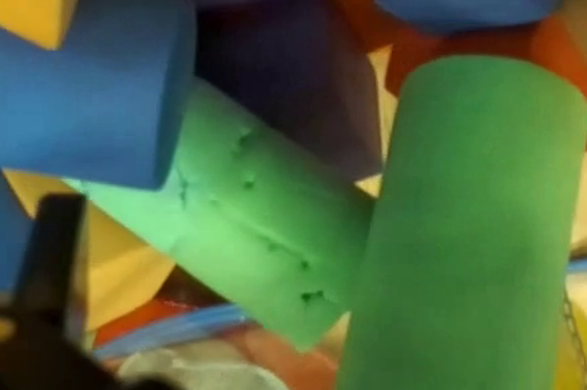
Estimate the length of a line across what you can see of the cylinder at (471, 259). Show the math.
Actual size ≈ 3.6 cm
Opposite edges: (366, 244), (565, 273)
Size in the image = √((565 - 366)² + (273 - 244)²) = 201 px
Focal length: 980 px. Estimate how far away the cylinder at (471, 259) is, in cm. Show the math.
Depth = focal length × actual size / size in the image = 980 × 3.6 / 201 = 17.6 cm
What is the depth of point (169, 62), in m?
0.17
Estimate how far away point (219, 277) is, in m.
0.22
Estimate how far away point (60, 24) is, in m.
0.15
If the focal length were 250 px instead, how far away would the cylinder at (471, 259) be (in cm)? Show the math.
Depth = focal length × actual size / size in the image = 250 × 3.6 / 201 = 4.5 cm
